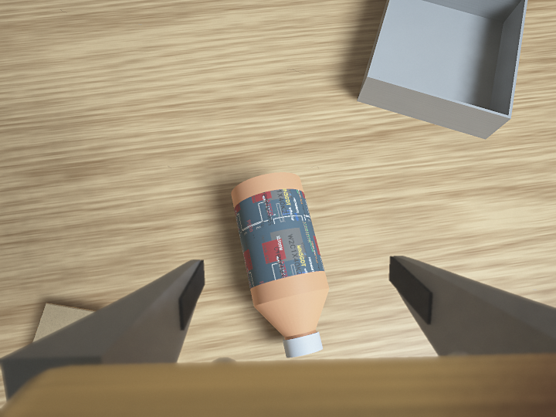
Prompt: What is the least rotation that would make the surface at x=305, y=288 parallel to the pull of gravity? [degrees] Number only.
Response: 73

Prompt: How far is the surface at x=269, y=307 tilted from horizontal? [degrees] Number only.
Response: 55

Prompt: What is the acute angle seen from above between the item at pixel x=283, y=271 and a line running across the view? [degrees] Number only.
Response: 77

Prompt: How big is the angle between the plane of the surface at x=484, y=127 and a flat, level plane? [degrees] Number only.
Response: 90

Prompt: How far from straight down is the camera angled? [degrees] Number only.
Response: 17

